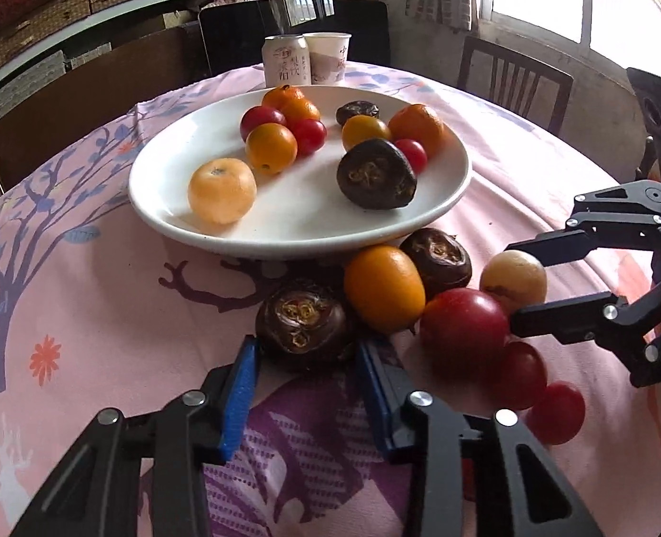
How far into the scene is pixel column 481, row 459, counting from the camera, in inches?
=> Depth: 2.5 in.
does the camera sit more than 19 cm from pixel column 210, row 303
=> No
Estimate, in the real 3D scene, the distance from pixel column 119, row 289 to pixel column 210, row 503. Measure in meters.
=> Straight line: 0.130 m.
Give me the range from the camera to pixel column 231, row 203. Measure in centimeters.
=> Close to 15.2 cm.
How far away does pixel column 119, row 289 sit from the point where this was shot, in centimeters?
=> It's roughly 14.2 cm from the lens.
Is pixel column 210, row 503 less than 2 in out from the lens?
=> No
